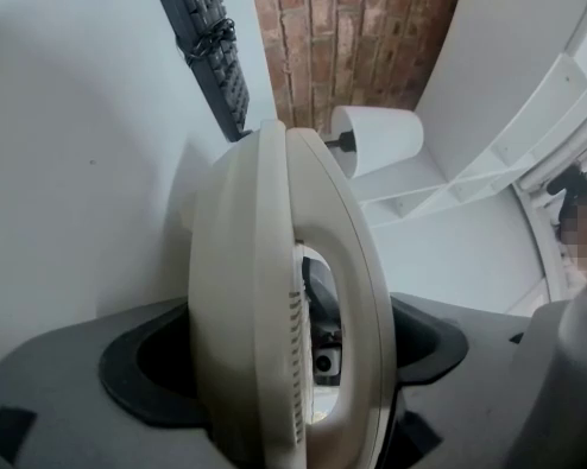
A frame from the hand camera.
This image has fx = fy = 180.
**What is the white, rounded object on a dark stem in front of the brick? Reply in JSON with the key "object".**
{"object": "lampshade"}

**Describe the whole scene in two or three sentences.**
The view is tilted on its side and looks past a grey gripper holding a cream plastic object. A pale surface with a black item with rows of keys and a cable is on the left, and a brick wall is at the top. White shelving fills much of the right side, with part of a person at the right edge.

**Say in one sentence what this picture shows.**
A cream-coloured plastic object with a handle-like loop is held between the dark-tipped jaws of a gripper in an indoor room.

**How far does the camera sit from the spot at x=380, y=328 in centimeters? A rough figure will do. Write numbers in words.**
six centimetres

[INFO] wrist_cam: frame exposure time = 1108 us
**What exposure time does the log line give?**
The log line gives an exposure time of 1108 us.

**Please determine how far apart the point near x=363, y=309 and the spot at x=235, y=138 are. (Unit: centimeters) A rough figure will do. Write numbers in words.**
twenty-six centimetres

